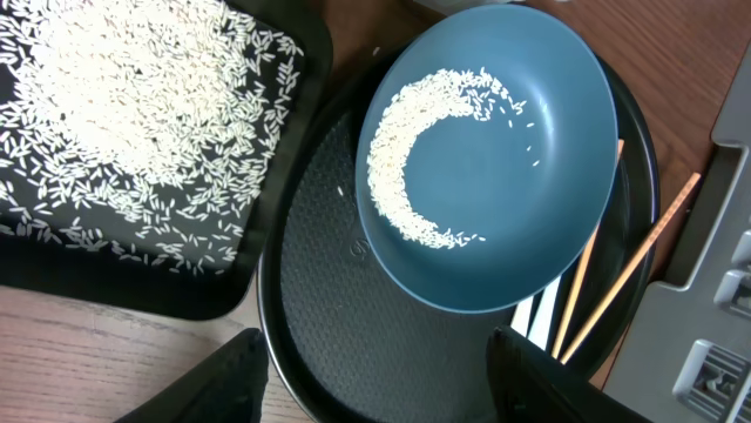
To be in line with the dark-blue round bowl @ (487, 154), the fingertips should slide 88mm to the right.
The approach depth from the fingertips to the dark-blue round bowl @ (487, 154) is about 220mm.
